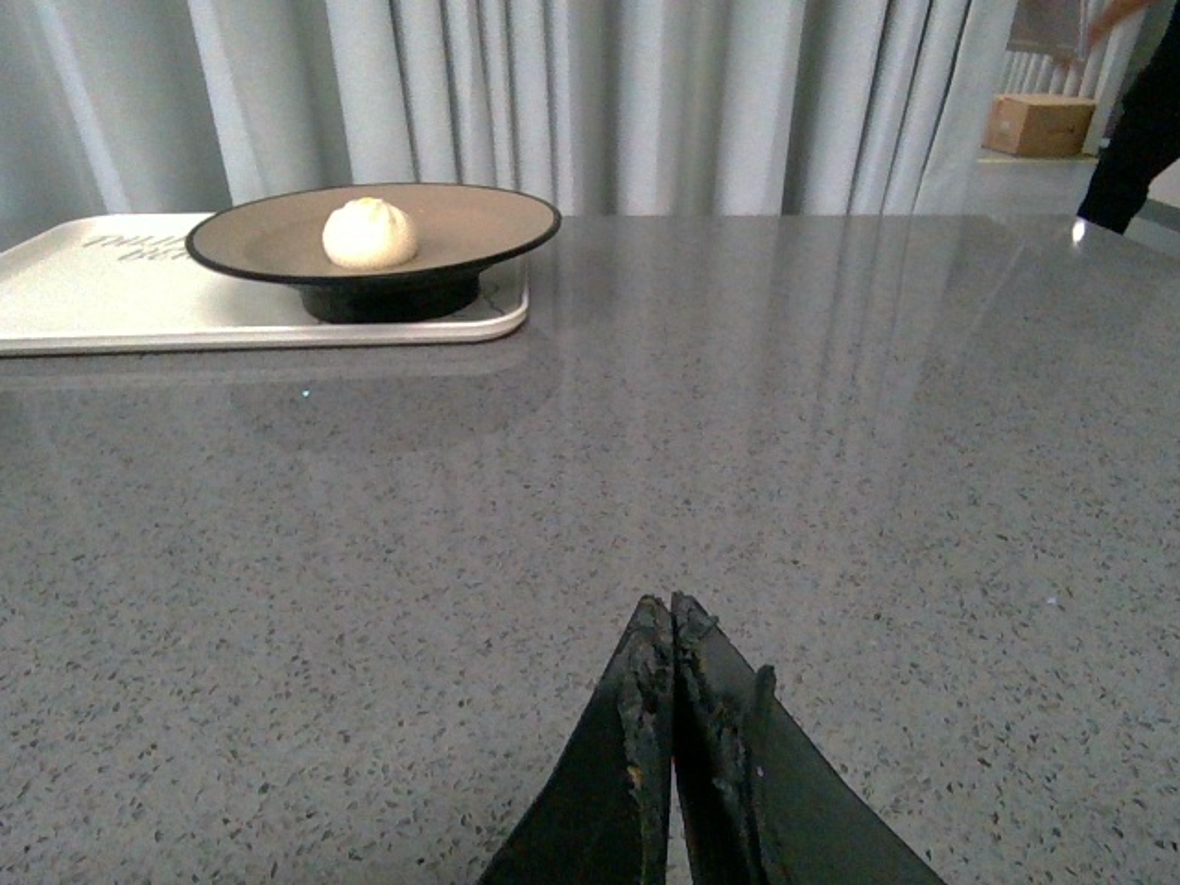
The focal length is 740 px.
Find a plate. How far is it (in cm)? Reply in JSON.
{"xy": [472, 229], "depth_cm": 51.1}
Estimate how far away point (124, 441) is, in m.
0.331
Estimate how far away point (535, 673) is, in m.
0.216
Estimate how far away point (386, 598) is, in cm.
24.3
